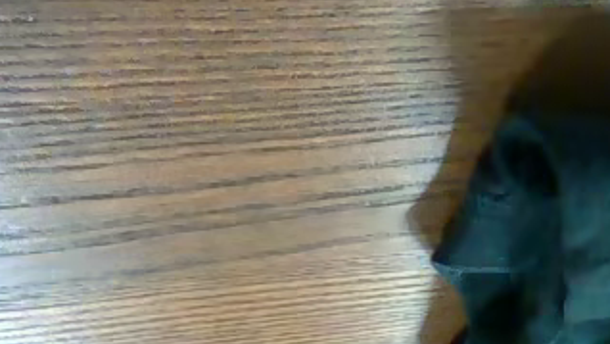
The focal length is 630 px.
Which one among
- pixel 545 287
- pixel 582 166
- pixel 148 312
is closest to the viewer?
pixel 582 166

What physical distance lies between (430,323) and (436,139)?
0.06 m

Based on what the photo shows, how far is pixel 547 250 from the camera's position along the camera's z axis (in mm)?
129

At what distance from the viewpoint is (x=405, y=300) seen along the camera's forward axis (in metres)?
0.16

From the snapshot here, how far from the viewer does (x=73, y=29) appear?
115 millimetres

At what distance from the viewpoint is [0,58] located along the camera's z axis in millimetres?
116

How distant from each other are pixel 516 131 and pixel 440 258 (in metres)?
0.04

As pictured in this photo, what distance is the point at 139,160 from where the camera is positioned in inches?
5.12

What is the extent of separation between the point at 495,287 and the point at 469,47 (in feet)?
0.20

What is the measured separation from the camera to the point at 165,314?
154 mm

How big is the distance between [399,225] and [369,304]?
1.04 inches

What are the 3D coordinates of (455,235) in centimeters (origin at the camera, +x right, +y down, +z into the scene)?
(3.5, 1.5, 14.2)

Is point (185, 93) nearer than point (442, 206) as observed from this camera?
Yes

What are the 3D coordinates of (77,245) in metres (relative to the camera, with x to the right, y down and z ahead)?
(-0.046, 0.016, 0.140)

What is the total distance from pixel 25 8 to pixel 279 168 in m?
0.05

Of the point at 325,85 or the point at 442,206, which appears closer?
the point at 325,85

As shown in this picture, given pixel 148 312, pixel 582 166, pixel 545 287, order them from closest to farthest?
pixel 582 166 → pixel 545 287 → pixel 148 312

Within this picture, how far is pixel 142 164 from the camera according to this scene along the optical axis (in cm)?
13.1

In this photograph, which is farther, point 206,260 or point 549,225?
point 206,260

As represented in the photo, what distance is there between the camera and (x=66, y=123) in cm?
12.4

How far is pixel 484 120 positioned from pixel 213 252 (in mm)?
67

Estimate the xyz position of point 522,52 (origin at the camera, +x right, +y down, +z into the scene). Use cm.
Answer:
(4.4, -2.4, 12.4)

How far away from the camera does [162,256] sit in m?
0.14
